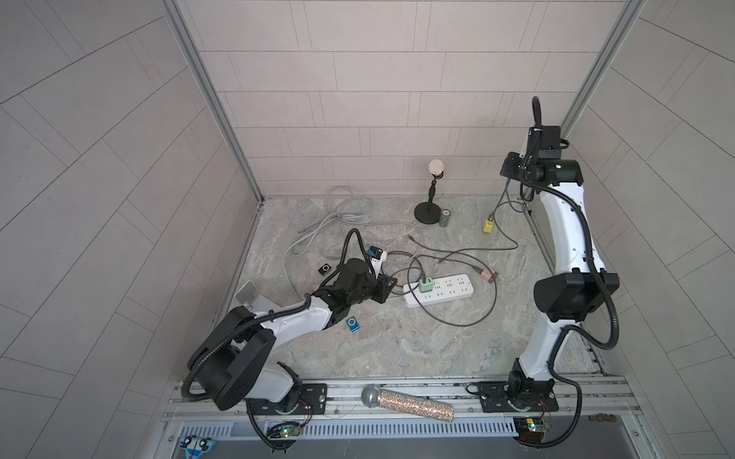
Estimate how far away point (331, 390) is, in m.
0.756
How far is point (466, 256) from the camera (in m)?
1.024
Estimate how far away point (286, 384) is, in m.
0.609
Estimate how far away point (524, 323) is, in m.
0.869
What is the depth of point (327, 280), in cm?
69.3
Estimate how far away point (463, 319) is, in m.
0.879
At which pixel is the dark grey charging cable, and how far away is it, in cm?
(453, 255), 102.2 cm
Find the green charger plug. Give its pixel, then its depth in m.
(426, 286), 0.880 m
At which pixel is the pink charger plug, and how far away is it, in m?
(489, 276), 0.946 m
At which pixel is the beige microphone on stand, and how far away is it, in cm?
(427, 213), 113.8 cm
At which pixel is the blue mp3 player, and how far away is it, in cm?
(353, 324), 85.4 cm
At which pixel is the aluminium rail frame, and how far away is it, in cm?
(580, 399), 68.0 cm
